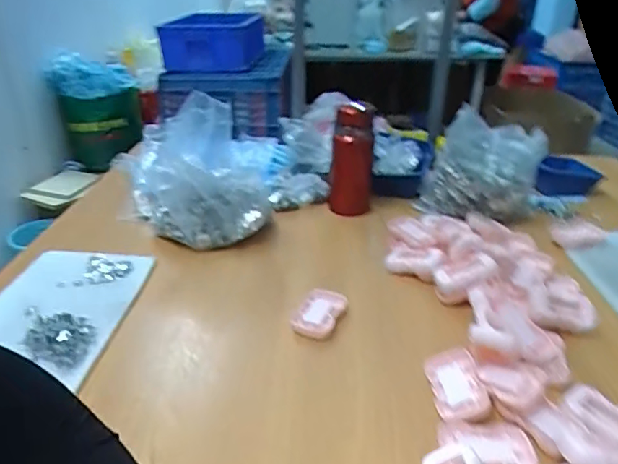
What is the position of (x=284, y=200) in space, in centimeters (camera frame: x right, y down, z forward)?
(-5.1, -6.5, 105.6)

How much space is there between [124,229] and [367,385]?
651 millimetres

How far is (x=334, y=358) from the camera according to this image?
2.153ft

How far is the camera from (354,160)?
103.4 centimetres

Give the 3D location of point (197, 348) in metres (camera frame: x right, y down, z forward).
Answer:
(-0.145, 0.151, 0.665)

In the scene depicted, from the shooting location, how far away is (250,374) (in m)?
0.621

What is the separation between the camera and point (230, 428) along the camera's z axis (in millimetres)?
538

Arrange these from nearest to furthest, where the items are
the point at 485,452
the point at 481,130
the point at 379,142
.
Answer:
the point at 485,452 → the point at 481,130 → the point at 379,142

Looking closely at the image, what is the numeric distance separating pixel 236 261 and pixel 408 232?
0.312 m

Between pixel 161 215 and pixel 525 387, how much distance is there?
2.162 ft

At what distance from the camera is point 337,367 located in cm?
64.0

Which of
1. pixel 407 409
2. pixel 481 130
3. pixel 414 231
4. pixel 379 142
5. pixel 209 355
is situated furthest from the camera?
pixel 379 142

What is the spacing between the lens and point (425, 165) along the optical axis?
115.4 centimetres

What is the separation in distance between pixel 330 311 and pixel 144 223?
47.5 cm

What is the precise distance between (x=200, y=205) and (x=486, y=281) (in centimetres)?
50.3

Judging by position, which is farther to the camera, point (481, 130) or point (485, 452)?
point (481, 130)

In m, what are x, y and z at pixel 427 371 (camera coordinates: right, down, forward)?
(0.141, 0.166, 0.610)

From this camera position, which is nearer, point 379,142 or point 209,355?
point 209,355

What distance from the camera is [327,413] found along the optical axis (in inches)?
22.29

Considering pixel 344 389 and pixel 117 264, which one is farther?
pixel 117 264

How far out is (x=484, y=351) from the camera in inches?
25.22

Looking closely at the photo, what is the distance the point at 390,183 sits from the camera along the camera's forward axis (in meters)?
1.161

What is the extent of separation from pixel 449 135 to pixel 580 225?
31.4 cm
